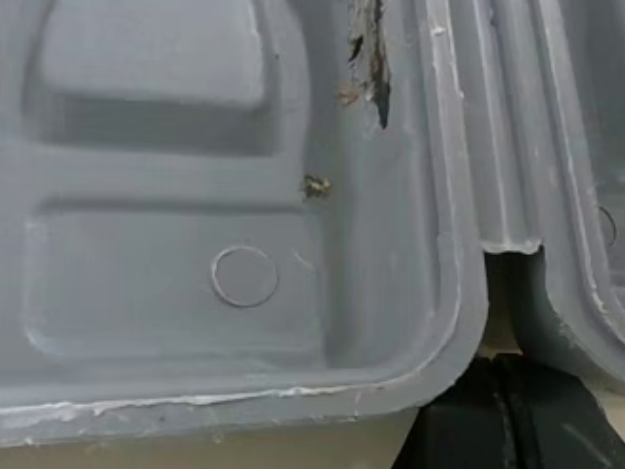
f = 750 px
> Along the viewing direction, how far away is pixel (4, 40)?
9.8cm
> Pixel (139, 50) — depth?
9.7cm
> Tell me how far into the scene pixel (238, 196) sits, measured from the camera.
9.4cm
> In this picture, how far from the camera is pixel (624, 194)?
10.8cm
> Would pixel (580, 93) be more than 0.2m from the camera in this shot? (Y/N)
N
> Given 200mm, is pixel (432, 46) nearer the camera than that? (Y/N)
Y
